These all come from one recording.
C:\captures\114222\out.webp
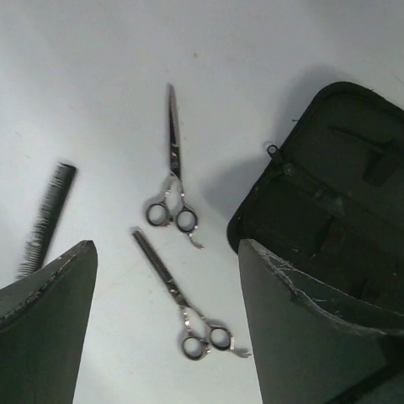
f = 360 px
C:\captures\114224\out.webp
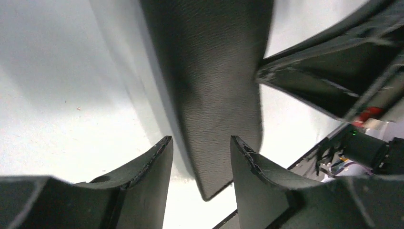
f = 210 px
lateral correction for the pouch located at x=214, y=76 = right
